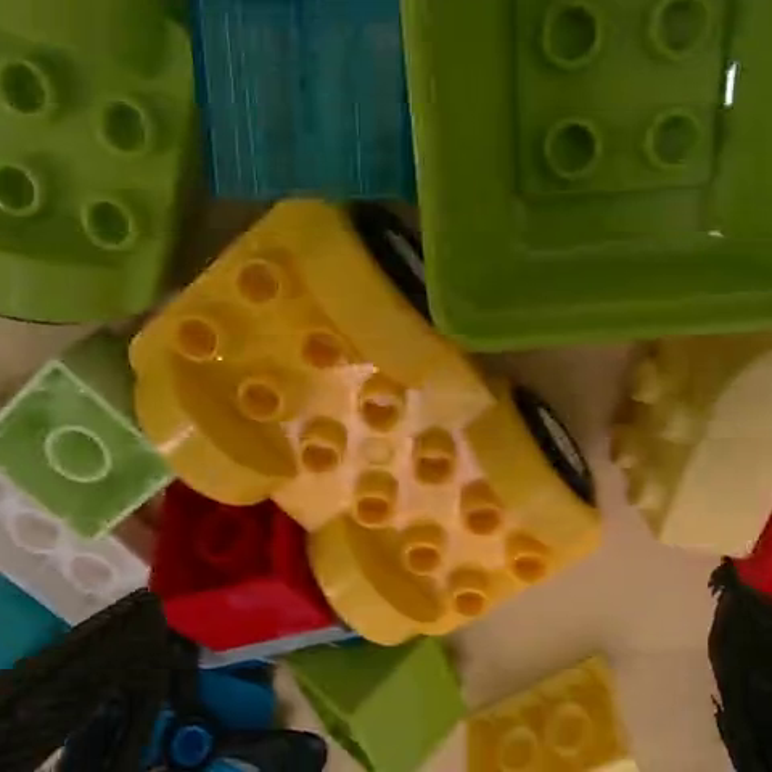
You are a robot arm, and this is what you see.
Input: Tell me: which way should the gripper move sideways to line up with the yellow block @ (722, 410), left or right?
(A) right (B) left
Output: A
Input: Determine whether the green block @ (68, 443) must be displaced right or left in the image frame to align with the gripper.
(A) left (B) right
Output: B
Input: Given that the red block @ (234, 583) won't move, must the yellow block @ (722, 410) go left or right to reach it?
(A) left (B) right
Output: A
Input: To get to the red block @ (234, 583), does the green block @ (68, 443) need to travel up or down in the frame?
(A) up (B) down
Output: B
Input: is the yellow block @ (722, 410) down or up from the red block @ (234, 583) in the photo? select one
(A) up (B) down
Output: A
